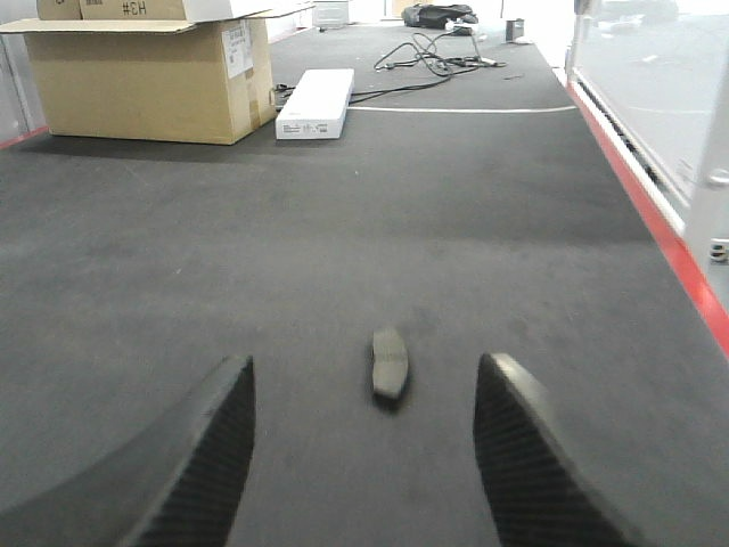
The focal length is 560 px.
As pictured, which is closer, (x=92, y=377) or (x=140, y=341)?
(x=92, y=377)

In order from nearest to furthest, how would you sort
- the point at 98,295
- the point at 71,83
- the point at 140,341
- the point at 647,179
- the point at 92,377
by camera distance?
the point at 92,377 → the point at 140,341 → the point at 98,295 → the point at 647,179 → the point at 71,83

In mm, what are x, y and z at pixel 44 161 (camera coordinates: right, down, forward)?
(-649, -193, 1154)

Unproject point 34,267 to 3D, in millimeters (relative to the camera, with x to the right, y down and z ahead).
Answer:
(-434, 15, 748)

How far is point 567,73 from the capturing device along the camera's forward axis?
195.3 centimetres

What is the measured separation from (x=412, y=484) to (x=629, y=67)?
111.2 centimetres

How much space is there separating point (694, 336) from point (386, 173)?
1.947ft

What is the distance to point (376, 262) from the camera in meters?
0.73

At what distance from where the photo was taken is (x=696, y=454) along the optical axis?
440mm

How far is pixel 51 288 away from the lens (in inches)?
27.40

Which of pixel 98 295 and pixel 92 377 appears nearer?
pixel 92 377

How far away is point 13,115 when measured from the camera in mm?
1356

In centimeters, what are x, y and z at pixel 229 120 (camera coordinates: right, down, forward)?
(-28.4, -28.7, 119.1)

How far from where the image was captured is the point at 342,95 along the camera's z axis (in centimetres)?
140.2

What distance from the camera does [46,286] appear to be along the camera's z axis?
702 mm

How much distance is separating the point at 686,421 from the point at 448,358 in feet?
0.67

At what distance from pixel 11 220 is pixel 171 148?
387mm

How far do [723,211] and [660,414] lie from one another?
37.0cm

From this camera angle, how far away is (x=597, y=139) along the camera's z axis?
116.2cm

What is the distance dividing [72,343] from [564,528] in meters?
0.62

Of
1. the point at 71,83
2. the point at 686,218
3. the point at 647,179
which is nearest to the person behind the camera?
the point at 686,218

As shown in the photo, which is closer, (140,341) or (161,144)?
(140,341)

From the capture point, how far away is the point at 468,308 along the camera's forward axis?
0.63 meters
